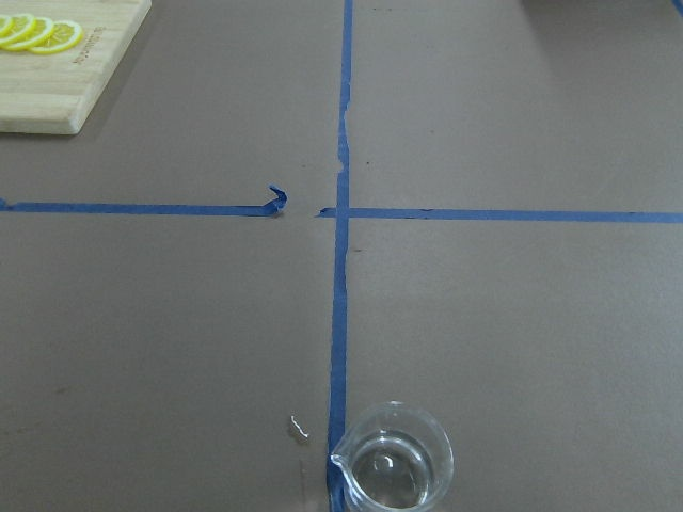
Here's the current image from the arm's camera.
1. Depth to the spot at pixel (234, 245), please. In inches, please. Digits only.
14.5
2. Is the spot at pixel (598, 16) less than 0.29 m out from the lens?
No
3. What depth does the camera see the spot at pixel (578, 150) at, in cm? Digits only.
44.0
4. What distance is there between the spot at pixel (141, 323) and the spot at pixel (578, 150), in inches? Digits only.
15.3
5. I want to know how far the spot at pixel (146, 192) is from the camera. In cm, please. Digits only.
40.0
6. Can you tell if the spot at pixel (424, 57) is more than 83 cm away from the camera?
No
